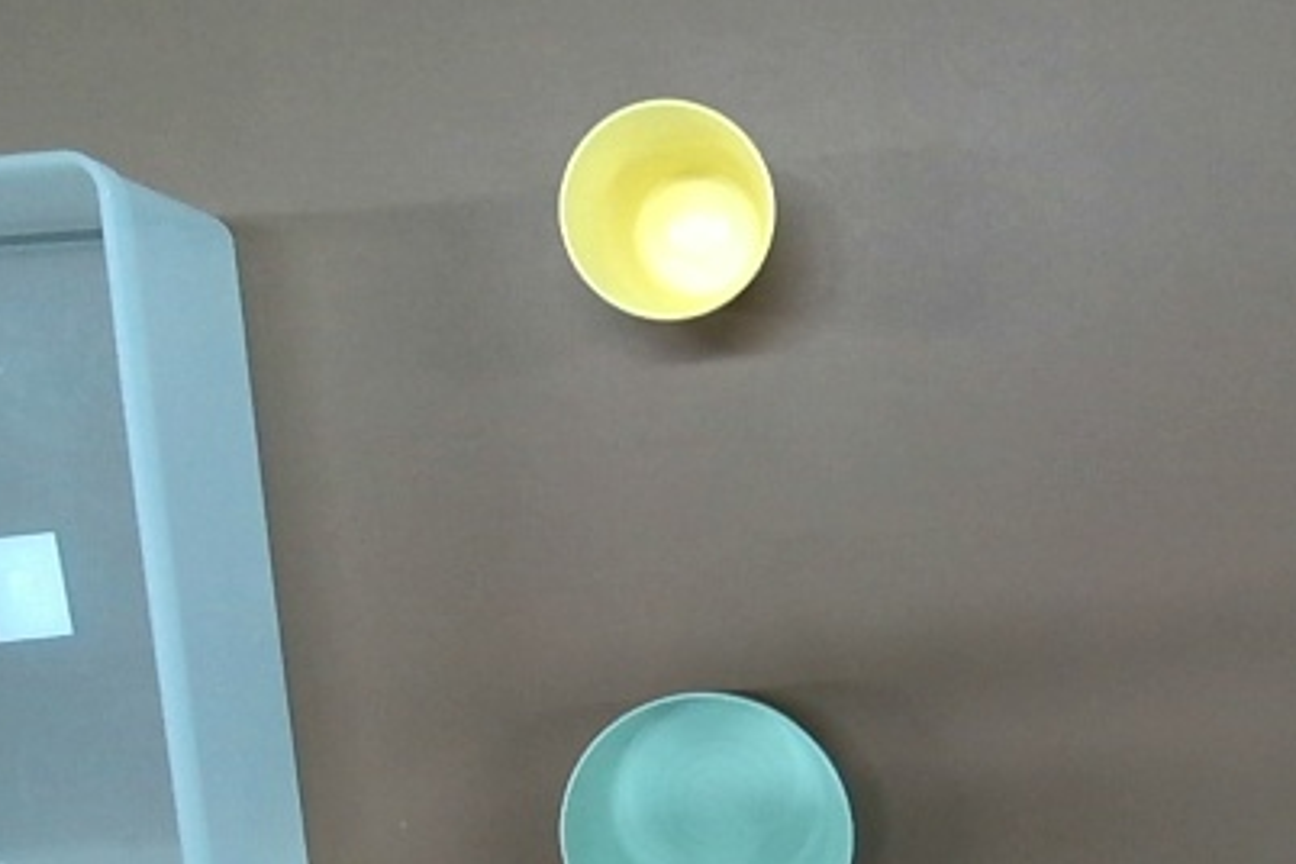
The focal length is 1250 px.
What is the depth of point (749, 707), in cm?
54.5
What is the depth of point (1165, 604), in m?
0.538
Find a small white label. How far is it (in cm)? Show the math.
Location: (20, 565)
Opposite edges: (16, 537), (33, 639)
Apparent size = sqrt((33 - 16)^2 + (639 - 537)^2) = 103 px
Actual size: about 4.5 cm
Distance from the camera = focal length * actual size / apparent size = 1250 * 4.5 / 103 = 54.6 cm
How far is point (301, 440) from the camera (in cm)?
53.8
